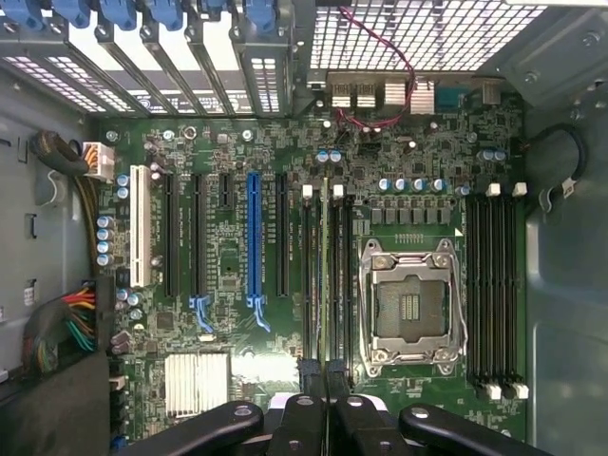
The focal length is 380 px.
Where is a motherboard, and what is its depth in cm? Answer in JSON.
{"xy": [271, 244], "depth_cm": 28.0}
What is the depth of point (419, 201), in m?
0.284
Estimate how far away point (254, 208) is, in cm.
27.4
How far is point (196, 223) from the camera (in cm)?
27.6
